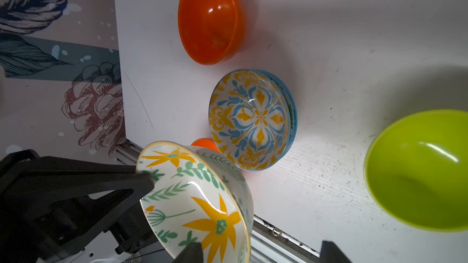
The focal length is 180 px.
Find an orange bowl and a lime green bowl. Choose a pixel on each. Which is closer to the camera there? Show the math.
Orange bowl: pixel (212, 18), depth ≈ 28.5 cm
Lime green bowl: pixel (442, 171), depth ≈ 19.9 cm
Comparison: 19.9 < 28.5
Closer: lime green bowl
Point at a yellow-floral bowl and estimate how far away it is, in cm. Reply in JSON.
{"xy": [197, 206], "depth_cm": 18.9}
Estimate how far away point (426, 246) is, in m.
0.234
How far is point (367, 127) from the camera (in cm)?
23.4
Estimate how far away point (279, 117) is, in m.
0.248
